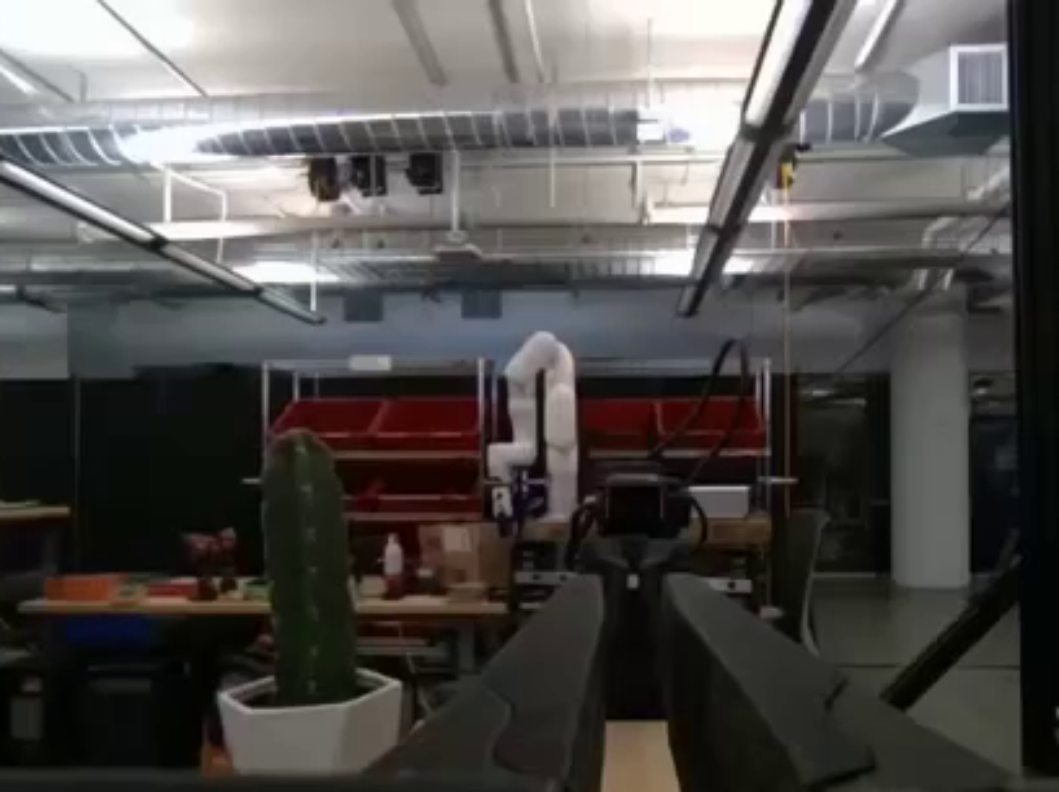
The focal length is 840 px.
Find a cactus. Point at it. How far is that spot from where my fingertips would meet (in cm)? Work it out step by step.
Where the fingertips would meet: at (648, 620), depth ≈ 11.0 cm
Cactus: at (301, 513), depth ≈ 66.8 cm
Forward = object depth − fingertip depth = 66.8 − 11.0 = 55.8 cm
Right of the fingertips ≈ -22.4 cm
Down from the fingertips ≈ 1.3 cm
Straight-line distance = √(forward² + right² + down²) = √(55.8² + (-22.4)² + 1.3²) = 60.1 cm
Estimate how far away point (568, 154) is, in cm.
424.2
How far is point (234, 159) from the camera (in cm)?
397.6
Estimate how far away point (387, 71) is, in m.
3.686
